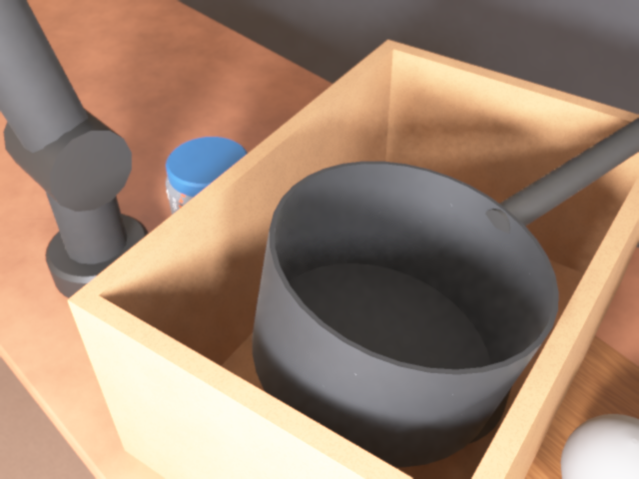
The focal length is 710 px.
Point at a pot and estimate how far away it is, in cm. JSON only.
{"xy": [409, 298], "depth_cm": 50.8}
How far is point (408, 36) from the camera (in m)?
1.03
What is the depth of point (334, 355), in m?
0.36
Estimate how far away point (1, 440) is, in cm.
137.8
